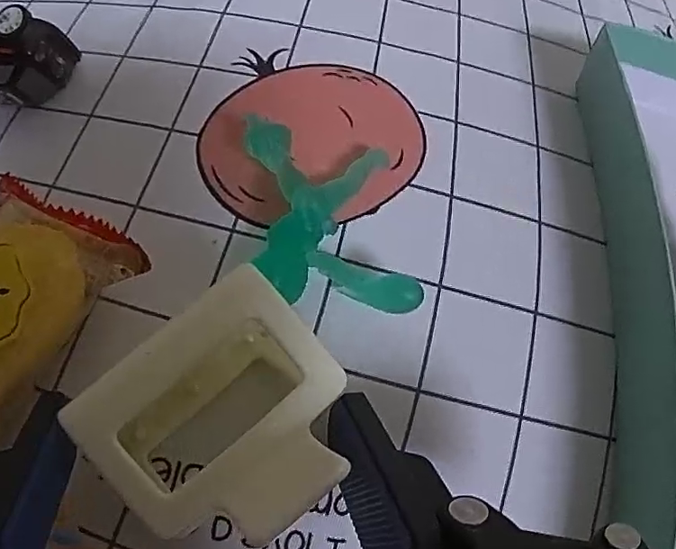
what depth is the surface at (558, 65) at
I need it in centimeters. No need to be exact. 19
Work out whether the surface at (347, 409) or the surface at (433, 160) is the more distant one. surface at (433, 160)
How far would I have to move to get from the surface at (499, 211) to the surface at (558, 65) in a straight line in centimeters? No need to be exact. 8
